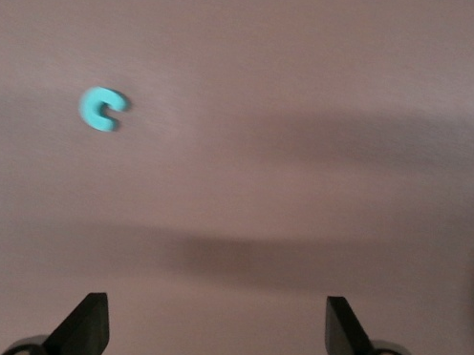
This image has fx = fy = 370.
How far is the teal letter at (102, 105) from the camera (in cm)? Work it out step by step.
True size ≈ 2.6 cm
Opposite edges: (90, 126), (112, 89)
Size in pixels = √((112 - 90)² + (126 - 89)²) = 43 px
Depth = focal length · true size / size in pixels = 370 · 2.6 / 43 = 22.4 cm
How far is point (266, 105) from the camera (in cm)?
22.2
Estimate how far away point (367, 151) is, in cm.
22.4
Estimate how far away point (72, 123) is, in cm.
22.7
